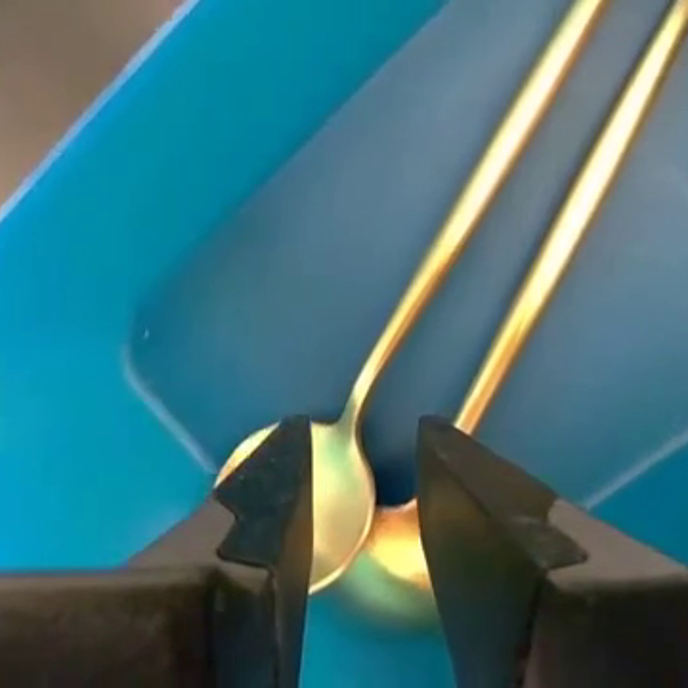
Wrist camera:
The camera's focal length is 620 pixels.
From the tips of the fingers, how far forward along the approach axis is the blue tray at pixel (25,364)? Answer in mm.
21
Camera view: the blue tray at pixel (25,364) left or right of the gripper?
left
